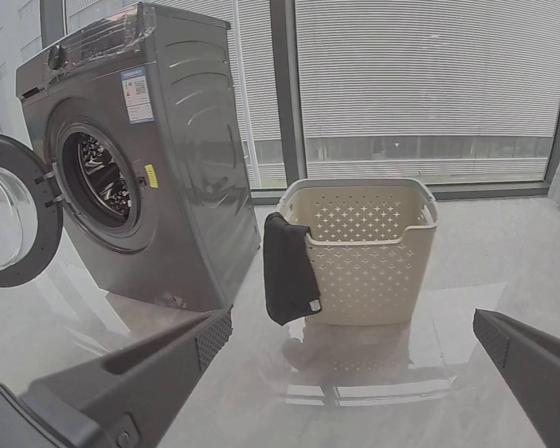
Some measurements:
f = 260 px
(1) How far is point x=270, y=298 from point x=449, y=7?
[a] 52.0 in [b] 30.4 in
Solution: a
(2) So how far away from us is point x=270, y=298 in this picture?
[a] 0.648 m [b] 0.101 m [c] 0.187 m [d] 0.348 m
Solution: a
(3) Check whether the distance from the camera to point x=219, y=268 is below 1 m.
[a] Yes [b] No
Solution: a
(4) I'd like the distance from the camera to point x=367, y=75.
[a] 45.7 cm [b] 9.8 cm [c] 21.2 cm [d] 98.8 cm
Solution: d
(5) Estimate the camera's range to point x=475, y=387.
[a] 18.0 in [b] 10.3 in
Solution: a
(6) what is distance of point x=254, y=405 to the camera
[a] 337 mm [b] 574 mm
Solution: b
